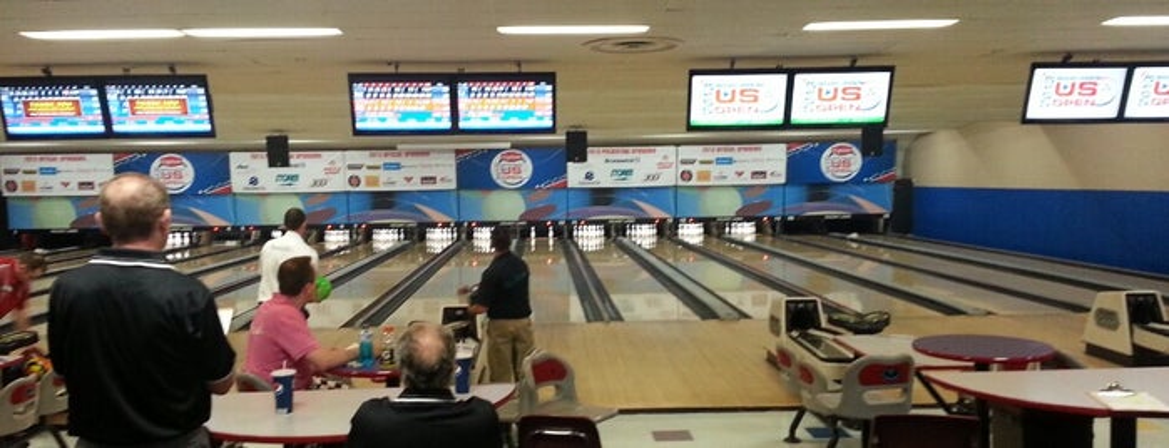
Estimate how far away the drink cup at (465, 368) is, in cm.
274.6
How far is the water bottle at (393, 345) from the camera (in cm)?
379.3
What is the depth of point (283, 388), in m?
2.674
